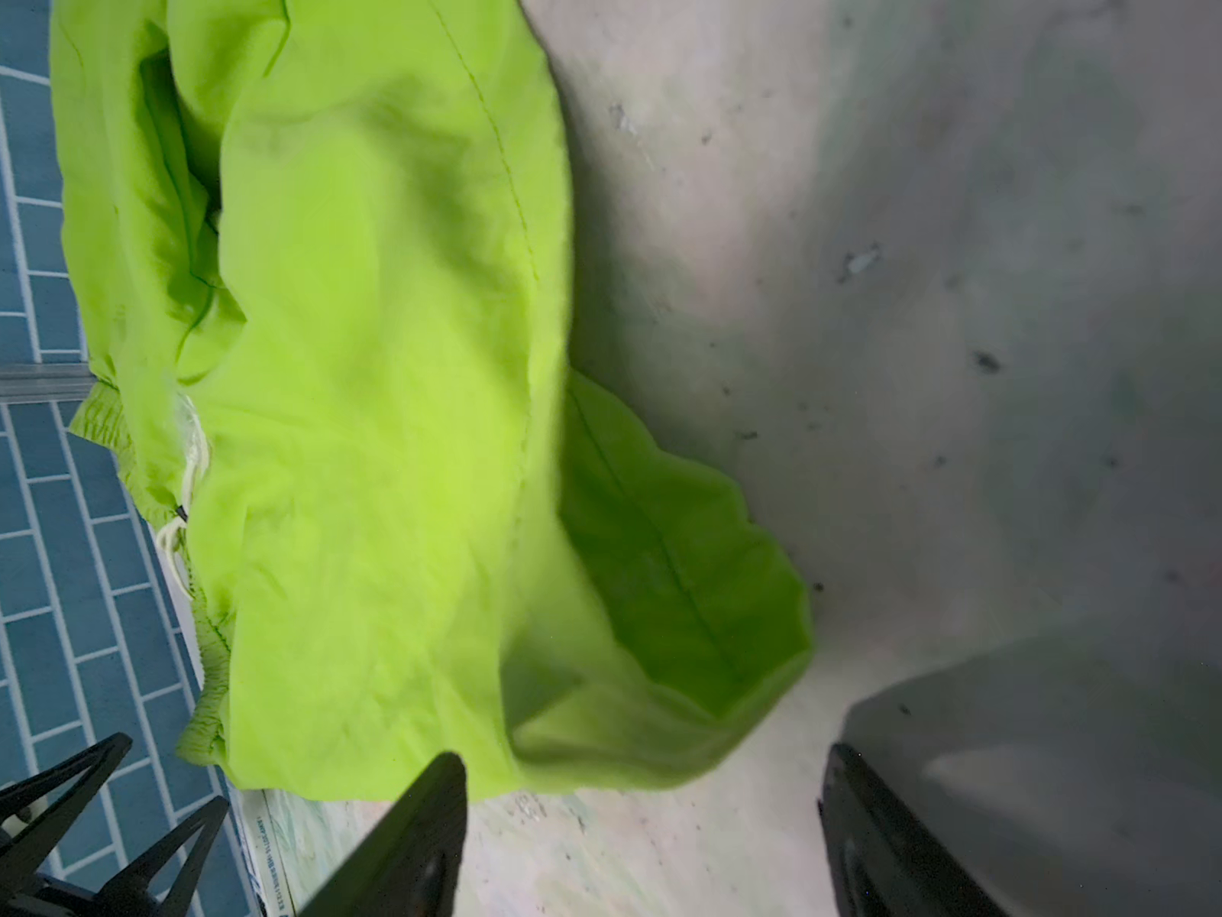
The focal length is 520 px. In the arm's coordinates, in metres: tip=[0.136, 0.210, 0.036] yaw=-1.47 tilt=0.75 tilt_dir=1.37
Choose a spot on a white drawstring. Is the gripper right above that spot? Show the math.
White drawstring: at (172, 526)
Going straight down, the gripper lands at: (704, 698)
Offset right in the image ≈ -0.430 m
Offset up in the image ≈ -0.059 m, ignoring height (the point only appears above the landing spot because of the viewpoint)
Image right, in the arm's axes = (cos(yaw), sin(yaw)) = (cos(-1.47), sin(-1.47)) = (0.101, -0.995)
Image up, in the arm's axes = (-sin(yaw), cos(yaw)) = (0.995, 0.101)
Move = offset right * image right + offset up * image up = -0.430 * (0.101, -0.995) + (-0.059) * (0.995, 0.101) = (-0.102, 0.422) m
Target = tip + move = (0.136, 0.210) + (-0.102, 0.422) = (0.034, 0.632) m
Distance to move = sqrt((-0.102)^2 + 0.422^2) = 0.434 m
Lined up (within 0.02 m)? 0.434 >= 0.02, so no
